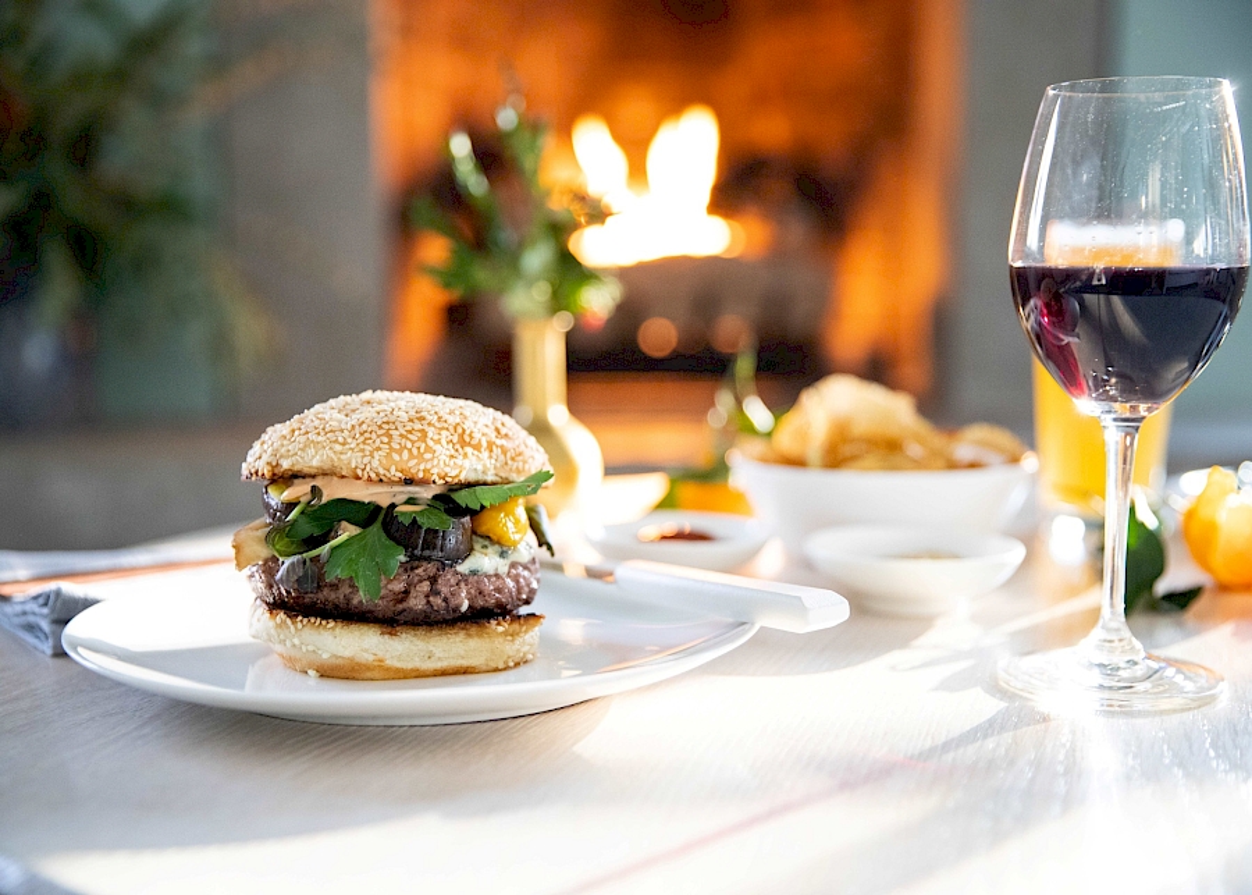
Prompt: Check the length of the white bowl of chips at x=879, y=468.
Response: roughly 15.7 centimetres

Prompt: Would the hamburger go between two walls 20 centimetres apart?
Response: yes

Prompt: Need to know how long the burger top bun at x=397, y=441 is before moving on.
Response: roughly 11.7 centimetres

Prompt: What's the range from the camera to the silver knife?
Response: roughly 77.0 centimetres

Prompt: Where along the depth axis is the hamburger, counting from the camera?
Response: roughly 76.8 centimetres

Prompt: Estimate the physical length of the white round plate at x=262, y=684 from the picture.
Response: roughly 26.5 centimetres

